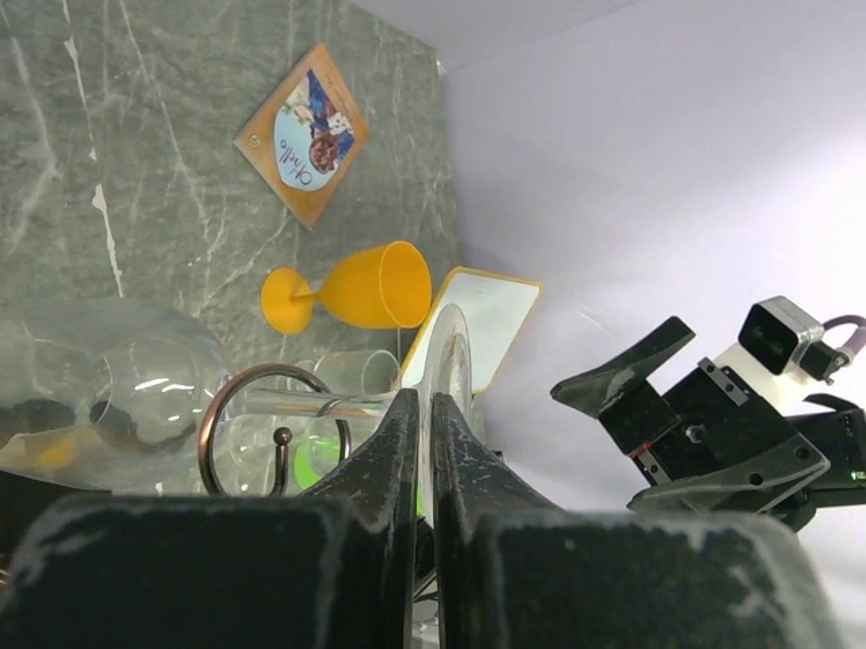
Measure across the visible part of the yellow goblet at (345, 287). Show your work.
Actual size ≈ 18.4 cm
Edges: (261, 291), (430, 283)
Size in the image = sqrt((430 - 261)^2 + (291 - 283)^2) = 169 px
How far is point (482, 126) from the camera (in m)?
0.931
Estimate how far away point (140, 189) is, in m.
0.460
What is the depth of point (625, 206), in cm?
82.2
